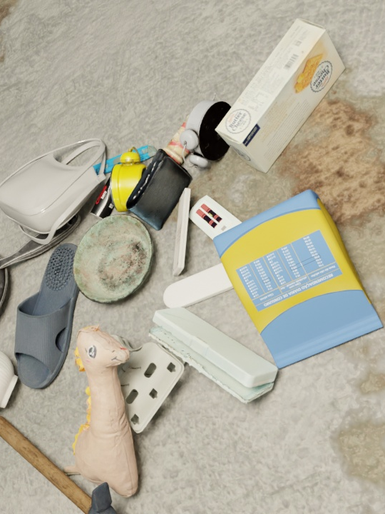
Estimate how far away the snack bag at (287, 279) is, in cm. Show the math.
Opposite edges: (262, 212), (330, 349)
True span: about 21.2 cm
Span in the image = sqrt((330 - 262)^2 + (349 - 212)^2) = 153 px
Focal length: about 650 px
Distance = focal length * true span / span in the image = 650 * 21.2 / 153 = 90.1 cm
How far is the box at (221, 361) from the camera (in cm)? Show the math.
Opposite edges: (153, 315), (271, 389)
True span: about 20.2 cm
Span in the image = sqrt((271 - 153)^2 + (389 - 315)^2) = 139 px
Distance = focal length * true span / span in the image = 650 * 20.2 / 139 = 94.5 cm
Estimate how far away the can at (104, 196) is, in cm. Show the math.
Opposite edges: (110, 181), (91, 213)
True span: about 6.7 cm
Span in the image = sqrt((110 - 91)^2 + (213 - 181)^2) = 37 px
Distance = focal length * true span / span in the image = 650 * 6.7 / 37 = 117.7 cm
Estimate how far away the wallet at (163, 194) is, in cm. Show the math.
Opposite edges: (176, 162), (140, 219)
True span: about 11.1 cm
Span in the image = sqrt((176 - 140)^2 + (219 - 162)^2) = 67 px
Distance = focal length * true span / span in the image = 650 * 11.1 / 67 = 107.7 cm
